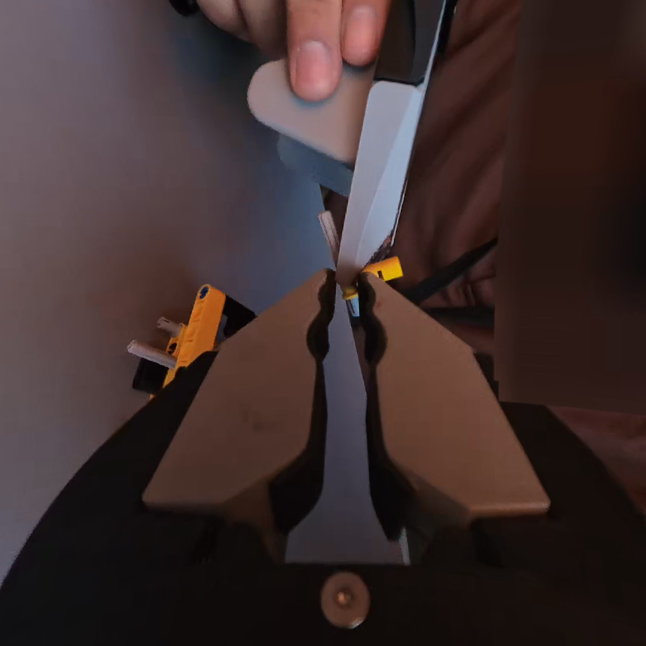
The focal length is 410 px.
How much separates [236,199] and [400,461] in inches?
7.39

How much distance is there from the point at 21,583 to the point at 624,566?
0.081 m

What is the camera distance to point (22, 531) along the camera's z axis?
128 millimetres

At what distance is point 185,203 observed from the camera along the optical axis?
196 millimetres

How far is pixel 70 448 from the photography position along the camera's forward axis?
0.464ft

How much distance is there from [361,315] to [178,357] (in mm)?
67

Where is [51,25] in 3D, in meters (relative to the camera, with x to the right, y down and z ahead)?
(-0.103, -0.115, 0.162)

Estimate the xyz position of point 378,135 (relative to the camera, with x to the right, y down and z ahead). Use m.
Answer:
(0.018, -0.059, 0.125)

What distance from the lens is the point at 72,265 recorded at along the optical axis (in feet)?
0.498

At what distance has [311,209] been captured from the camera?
27.9cm

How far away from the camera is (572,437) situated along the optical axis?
0.238 ft

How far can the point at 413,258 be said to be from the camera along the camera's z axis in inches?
13.81

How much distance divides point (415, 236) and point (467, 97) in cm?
12.0

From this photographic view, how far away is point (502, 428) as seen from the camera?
0.246 feet

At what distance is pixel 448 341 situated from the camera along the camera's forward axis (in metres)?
0.097

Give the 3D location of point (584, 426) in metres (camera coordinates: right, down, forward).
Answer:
(0.192, 0.074, 0.290)

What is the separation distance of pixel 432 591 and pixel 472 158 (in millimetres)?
330
